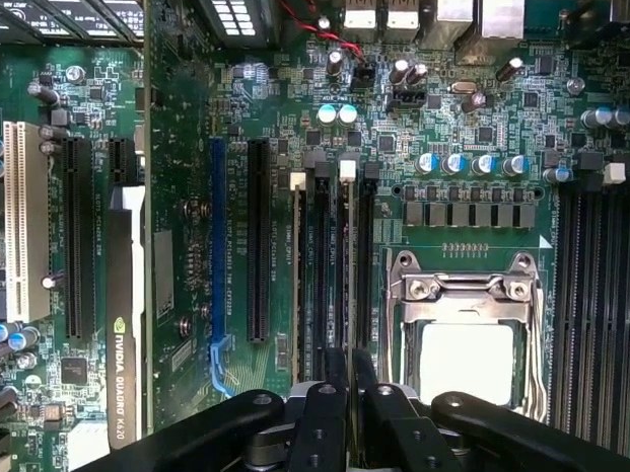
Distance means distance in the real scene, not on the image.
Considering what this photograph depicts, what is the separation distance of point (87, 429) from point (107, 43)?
0.176m

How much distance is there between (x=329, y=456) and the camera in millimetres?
76

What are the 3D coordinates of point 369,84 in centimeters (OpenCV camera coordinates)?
(2.4, -6.8, 17.8)

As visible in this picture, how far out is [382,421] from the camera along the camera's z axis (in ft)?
0.309

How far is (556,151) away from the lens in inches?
7.18

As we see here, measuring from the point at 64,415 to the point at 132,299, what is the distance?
0.387 ft

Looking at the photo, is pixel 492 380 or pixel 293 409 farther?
pixel 492 380

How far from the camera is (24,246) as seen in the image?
0.553ft

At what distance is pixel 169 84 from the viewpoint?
12.5 centimetres

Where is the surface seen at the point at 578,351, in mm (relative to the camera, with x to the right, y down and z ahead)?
(125, 55, 187)

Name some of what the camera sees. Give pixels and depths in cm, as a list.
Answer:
- black NVIDIA card (125,325): 11.5 cm
- square CPU socket (465,329): 18.1 cm
- white latch (347,171): 16.2 cm

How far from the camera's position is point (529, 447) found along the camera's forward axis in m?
0.082

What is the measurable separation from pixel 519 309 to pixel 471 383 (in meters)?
0.041

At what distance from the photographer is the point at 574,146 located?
0.184 meters

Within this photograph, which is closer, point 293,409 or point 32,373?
point 293,409

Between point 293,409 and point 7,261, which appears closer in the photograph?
point 293,409

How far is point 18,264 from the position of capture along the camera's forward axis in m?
0.170

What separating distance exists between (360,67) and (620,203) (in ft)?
0.442
